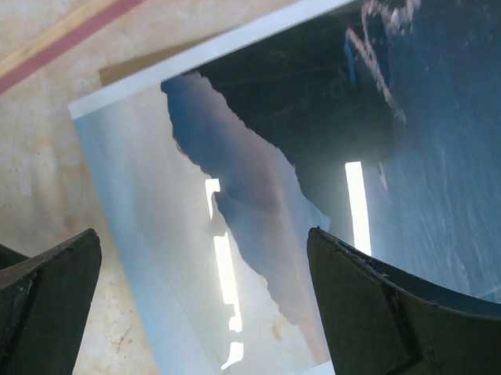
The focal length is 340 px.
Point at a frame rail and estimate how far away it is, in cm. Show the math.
Pixel: (12, 71)
Edge pixels: (0, 61), (15, 84)
Apparent size = √((15 - 0)² + (84 - 61)²) = 27 px
True size ≈ 2.3 cm
Distance from the camera = focal length × true size / apparent size = 340 × 2.3 / 27 = 29.0 cm
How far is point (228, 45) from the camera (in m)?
0.282
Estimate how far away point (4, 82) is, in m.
0.314
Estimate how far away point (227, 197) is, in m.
0.287
